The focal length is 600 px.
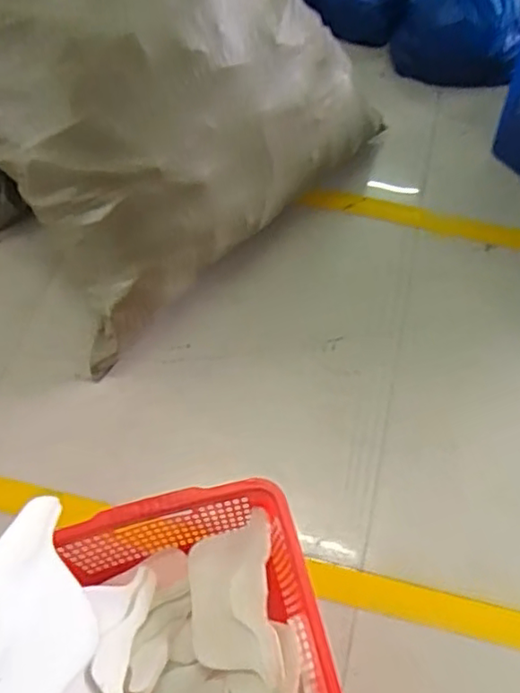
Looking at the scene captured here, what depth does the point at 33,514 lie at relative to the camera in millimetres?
556

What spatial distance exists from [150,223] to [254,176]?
0.251m

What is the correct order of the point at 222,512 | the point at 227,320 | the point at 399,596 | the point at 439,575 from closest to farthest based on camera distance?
1. the point at 222,512
2. the point at 399,596
3. the point at 439,575
4. the point at 227,320

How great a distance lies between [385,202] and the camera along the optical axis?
1.442m

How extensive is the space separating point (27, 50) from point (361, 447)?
0.920 metres

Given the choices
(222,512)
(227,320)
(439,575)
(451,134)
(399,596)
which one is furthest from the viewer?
(451,134)

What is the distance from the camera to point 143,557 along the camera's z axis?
106.3cm

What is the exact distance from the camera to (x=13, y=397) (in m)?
1.267

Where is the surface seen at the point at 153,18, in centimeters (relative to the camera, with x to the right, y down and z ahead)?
(-18.5, -57.1, 101.5)

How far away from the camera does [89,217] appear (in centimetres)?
105.6

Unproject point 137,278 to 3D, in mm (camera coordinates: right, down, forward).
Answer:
(-223, -126, 1099)

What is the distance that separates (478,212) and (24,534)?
1.311m

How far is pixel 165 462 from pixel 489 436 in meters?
0.650

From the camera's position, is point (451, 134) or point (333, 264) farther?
point (451, 134)

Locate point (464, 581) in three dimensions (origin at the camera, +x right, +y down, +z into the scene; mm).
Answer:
(398, 454, 1176)

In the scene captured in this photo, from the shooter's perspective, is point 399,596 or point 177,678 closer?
point 177,678

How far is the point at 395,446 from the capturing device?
1.213 metres

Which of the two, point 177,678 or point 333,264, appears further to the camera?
point 333,264

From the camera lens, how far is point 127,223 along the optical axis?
103.6cm

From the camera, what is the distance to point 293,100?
1097 mm

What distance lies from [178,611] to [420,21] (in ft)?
4.824

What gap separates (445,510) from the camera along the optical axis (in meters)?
1.199

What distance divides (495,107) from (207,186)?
0.944 metres
